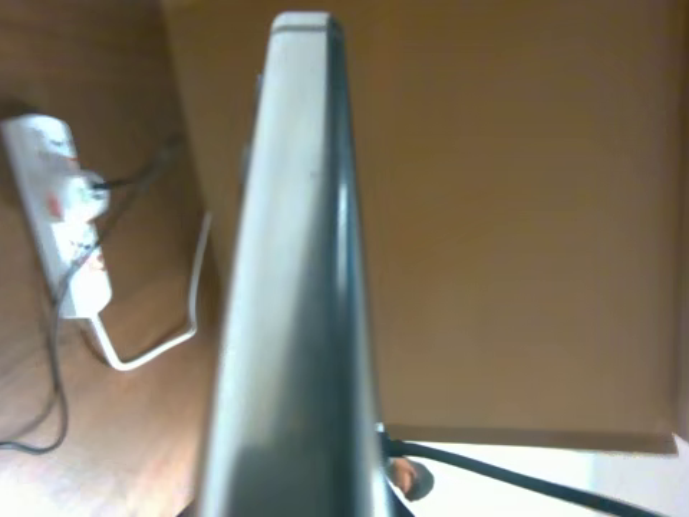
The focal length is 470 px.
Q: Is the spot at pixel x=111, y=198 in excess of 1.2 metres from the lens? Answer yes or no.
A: no
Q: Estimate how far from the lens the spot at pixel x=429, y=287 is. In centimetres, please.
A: about 81.4 centimetres
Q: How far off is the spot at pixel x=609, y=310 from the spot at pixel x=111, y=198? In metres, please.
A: about 0.763 metres
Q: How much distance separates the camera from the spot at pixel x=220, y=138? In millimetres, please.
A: about 818 millimetres
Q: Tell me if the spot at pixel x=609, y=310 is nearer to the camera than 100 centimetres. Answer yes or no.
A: yes
